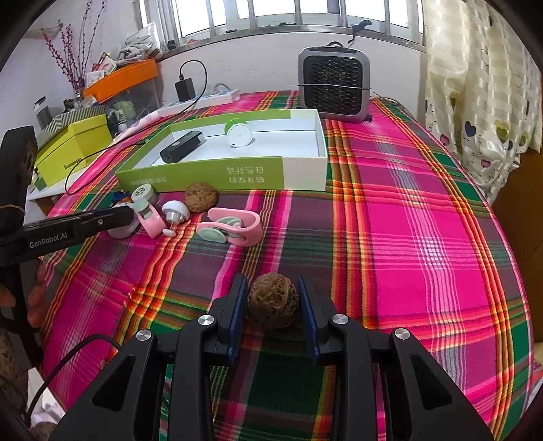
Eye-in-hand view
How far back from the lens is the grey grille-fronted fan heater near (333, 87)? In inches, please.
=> It's 10.2 in away.
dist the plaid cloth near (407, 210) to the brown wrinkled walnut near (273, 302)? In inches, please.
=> Best guess: 5.8 in.
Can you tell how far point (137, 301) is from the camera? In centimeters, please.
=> 12.8 cm, roughly.
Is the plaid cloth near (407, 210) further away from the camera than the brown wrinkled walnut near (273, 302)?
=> yes
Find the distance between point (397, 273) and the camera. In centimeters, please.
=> That's 12.4 cm.
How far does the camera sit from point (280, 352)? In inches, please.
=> Close to 4.0 in.
